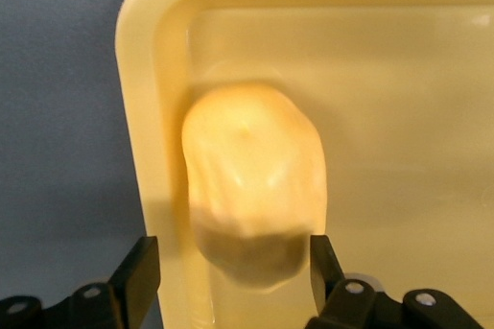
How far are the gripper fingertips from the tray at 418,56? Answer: about 0.132m
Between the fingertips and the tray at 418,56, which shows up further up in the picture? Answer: the tray at 418,56
